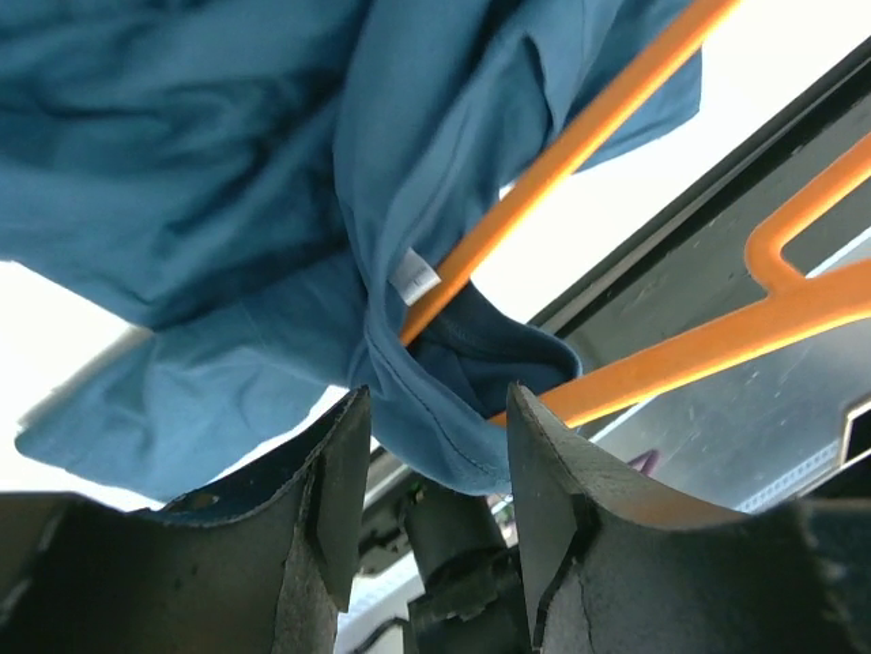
required lateral move for the navy cloth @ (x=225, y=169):
left
the navy cloth depth value:
194 mm
